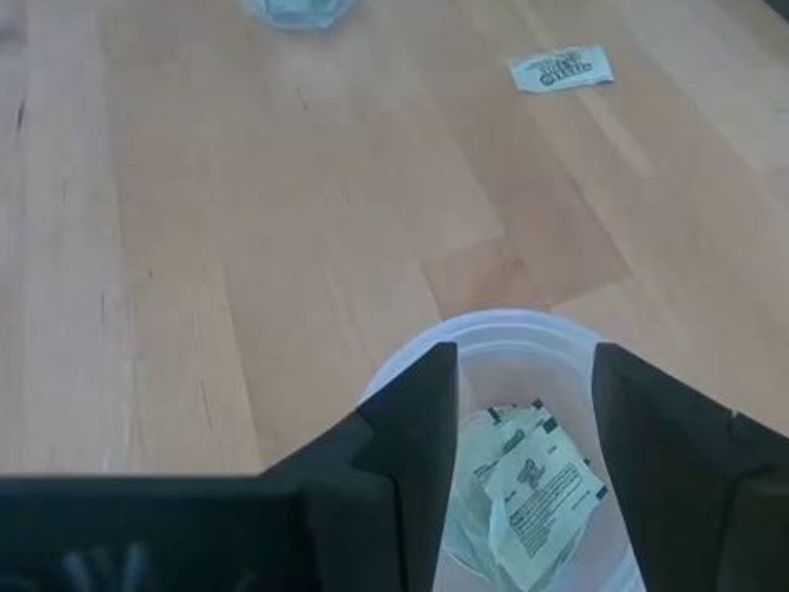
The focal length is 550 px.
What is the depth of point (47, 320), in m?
0.258
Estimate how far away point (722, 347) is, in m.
0.243
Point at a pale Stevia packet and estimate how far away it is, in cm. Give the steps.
Location: (567, 67)
Endpoints: (514, 77), (608, 61)
Size in the image = √((608 - 514)² + (77 - 61)²) = 95 px
Real size ≈ 6.1 cm
Depth = focal length · real size / size in the image = 550 · 6.1 / 95 = 35.3 cm
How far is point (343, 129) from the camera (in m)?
0.318
